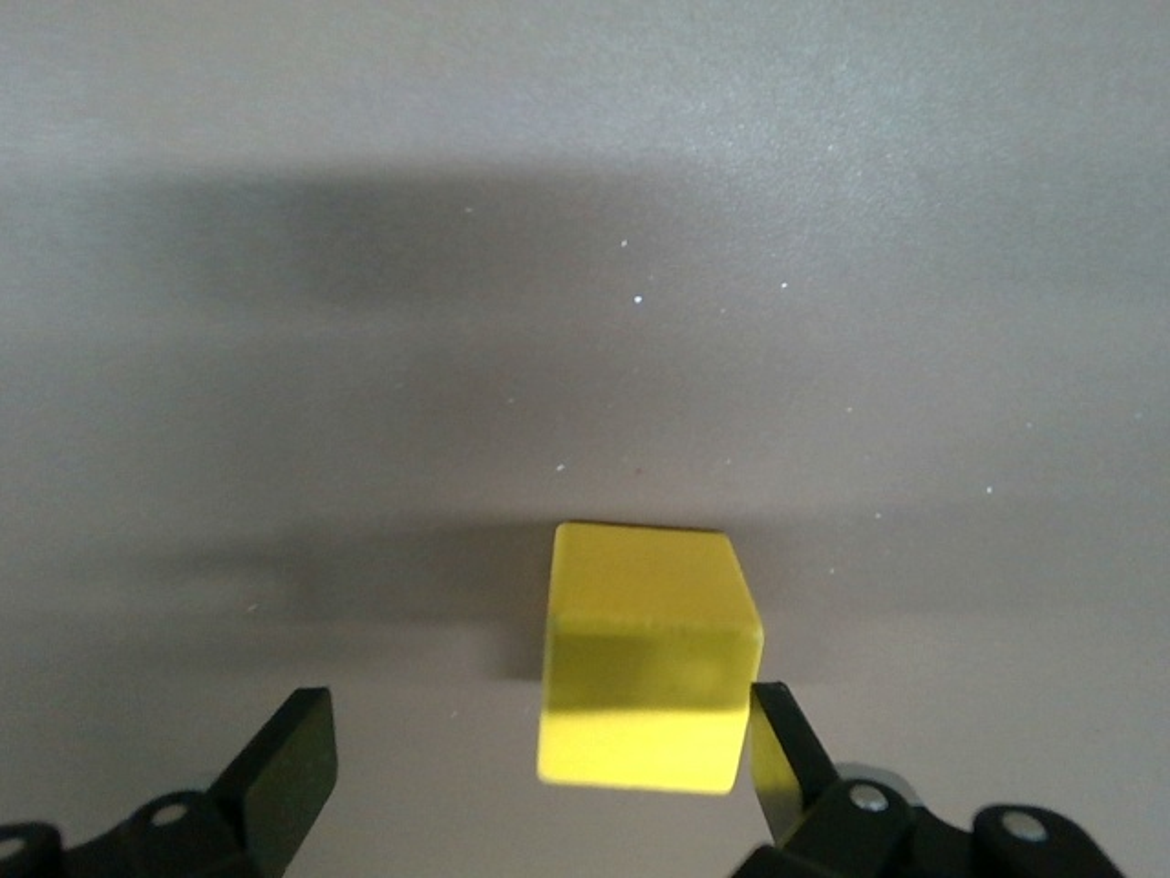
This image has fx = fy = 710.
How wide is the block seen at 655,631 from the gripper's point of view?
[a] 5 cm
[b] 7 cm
a
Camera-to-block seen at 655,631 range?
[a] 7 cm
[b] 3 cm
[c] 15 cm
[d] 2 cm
c
